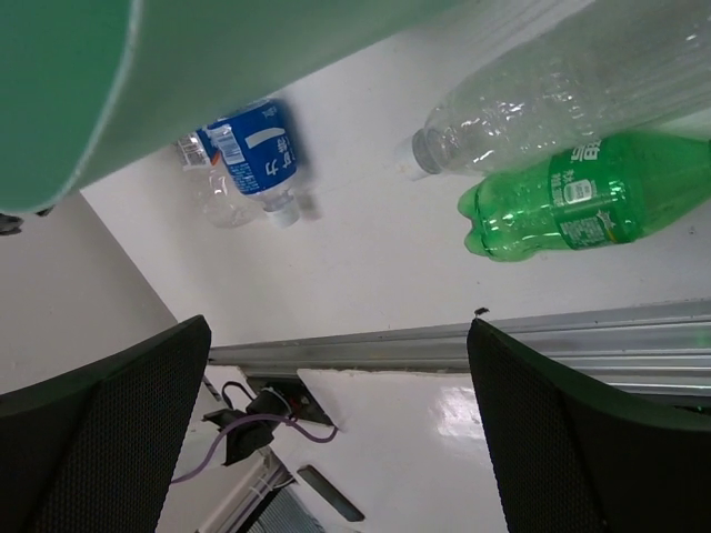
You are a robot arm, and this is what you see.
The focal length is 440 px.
how far away is the mint-green bin at (x=168, y=67) from the camera in this shot
(in meters) Answer: ~0.072 m
Please estimate how far the blue label at (x=257, y=150) lies from the green bottle at (x=578, y=200). (in meters) Answer: ~0.263 m
need distance the mint-green bin at (x=168, y=67) to the aluminium rail at (x=444, y=339)
(in meters) Answer: ~0.411 m
What's the camera depth reading for the spot at (x=578, y=362) (meters)? Answer: ~0.367 m
